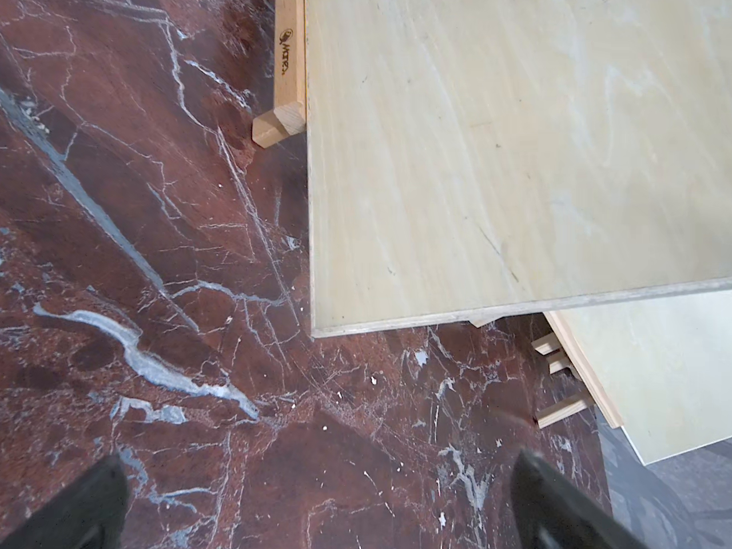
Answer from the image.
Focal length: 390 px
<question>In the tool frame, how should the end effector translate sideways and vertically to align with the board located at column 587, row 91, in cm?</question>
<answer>The sideways and vertical offset from the gripper's axis to the board located at column 587, row 91 is 12.8 cm right and 7.1 cm up.</answer>
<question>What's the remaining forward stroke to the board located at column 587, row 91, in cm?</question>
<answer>13.2 cm forward.</answer>
